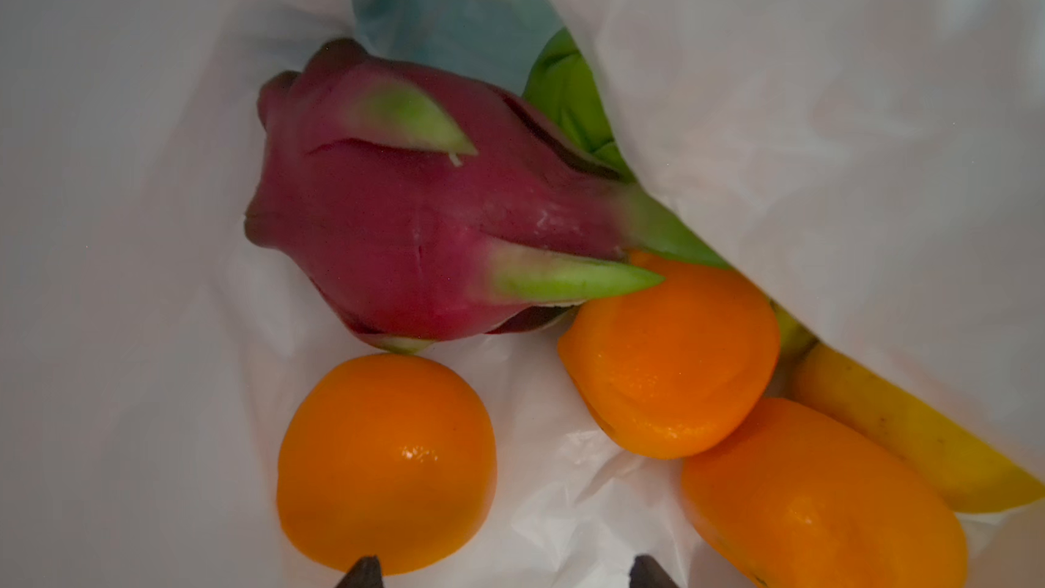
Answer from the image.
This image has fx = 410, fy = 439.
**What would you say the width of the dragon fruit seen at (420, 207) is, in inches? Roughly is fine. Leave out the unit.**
4

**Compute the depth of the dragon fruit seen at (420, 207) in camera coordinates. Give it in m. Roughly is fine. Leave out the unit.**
0.11

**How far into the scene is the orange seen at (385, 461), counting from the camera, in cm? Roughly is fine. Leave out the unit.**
13

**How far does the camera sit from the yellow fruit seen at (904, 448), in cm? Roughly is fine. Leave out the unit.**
12

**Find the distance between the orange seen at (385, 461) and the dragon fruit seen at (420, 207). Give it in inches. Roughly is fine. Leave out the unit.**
3

